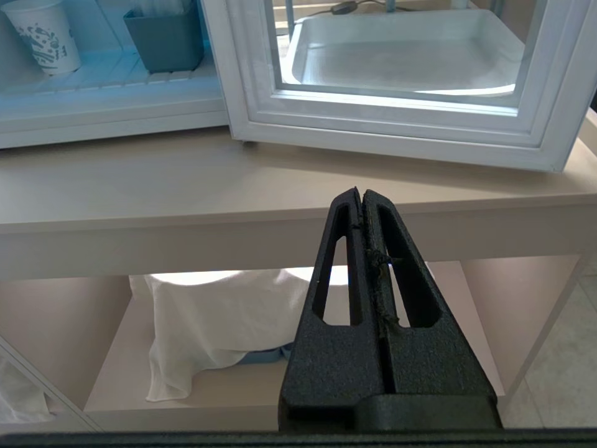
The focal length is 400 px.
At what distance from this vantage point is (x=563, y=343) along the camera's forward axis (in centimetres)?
119.9

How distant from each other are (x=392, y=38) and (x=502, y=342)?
60.4 cm

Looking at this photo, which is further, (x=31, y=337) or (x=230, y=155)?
(x=31, y=337)

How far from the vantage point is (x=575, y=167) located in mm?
430

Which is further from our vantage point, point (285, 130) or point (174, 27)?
point (174, 27)

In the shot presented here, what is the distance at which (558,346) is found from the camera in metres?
1.194

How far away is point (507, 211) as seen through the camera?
0.421m

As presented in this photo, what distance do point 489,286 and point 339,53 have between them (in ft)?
1.747

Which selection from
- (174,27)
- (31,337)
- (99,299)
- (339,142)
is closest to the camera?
(339,142)

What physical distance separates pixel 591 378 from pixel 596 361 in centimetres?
6.3

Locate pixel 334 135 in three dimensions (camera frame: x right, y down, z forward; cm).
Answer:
(4.0, -9.8, 45.1)

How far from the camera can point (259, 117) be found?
0.473 m

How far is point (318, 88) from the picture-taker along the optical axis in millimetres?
463

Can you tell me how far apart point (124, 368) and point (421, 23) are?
89.9cm

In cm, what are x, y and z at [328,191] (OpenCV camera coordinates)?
(3.4, -3.5, 44.4)

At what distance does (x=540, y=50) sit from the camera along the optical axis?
0.347 meters

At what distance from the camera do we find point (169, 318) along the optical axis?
2.460ft

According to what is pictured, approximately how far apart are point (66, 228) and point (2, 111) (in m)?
0.208

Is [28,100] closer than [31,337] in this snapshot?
Yes

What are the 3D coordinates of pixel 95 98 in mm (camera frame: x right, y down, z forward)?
(-261, -163, 544)

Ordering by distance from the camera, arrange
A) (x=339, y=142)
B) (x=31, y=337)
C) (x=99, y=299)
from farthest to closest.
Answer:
1. (x=99, y=299)
2. (x=31, y=337)
3. (x=339, y=142)

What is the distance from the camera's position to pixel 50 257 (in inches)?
19.46

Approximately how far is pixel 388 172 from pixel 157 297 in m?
0.481
